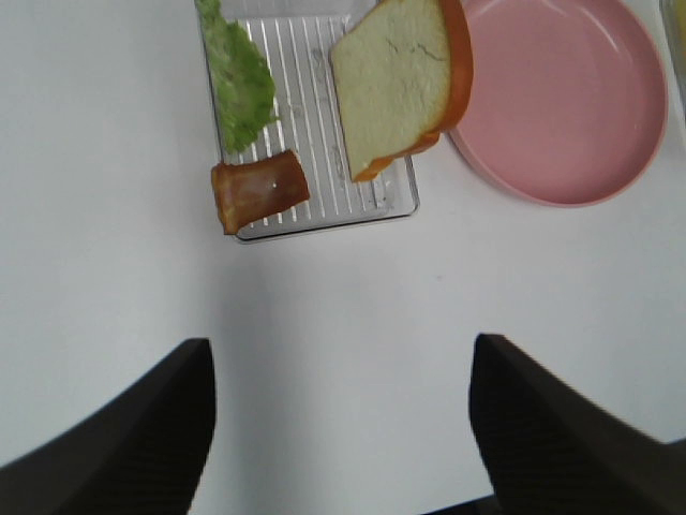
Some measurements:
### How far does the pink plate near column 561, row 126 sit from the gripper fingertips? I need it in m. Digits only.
0.412

